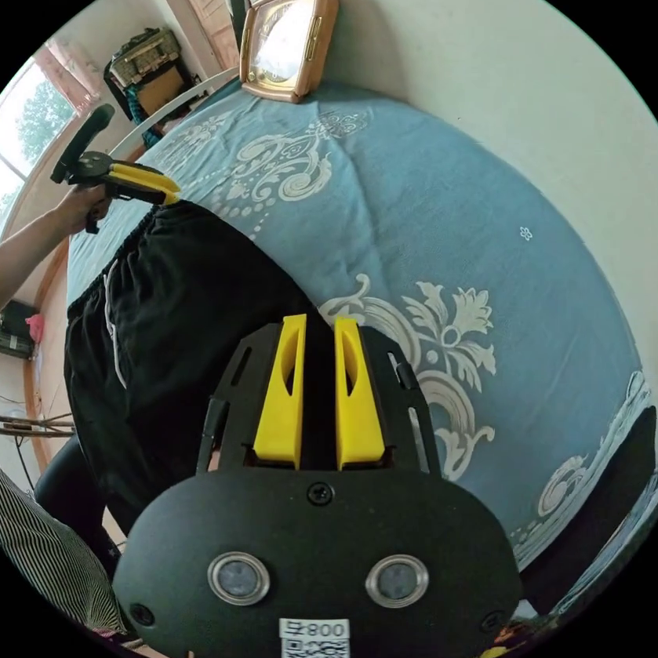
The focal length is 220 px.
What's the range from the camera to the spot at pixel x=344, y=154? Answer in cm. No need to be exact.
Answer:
Close to 28 cm.
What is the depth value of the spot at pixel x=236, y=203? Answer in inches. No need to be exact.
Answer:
Its depth is about 11 in.
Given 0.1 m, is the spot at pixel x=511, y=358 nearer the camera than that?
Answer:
No.
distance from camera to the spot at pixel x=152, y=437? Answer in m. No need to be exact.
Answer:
It's roughly 0.20 m from the lens.
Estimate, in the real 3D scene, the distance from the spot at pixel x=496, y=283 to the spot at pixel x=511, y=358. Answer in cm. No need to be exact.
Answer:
approx 9 cm
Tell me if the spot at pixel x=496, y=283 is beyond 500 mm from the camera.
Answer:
No.
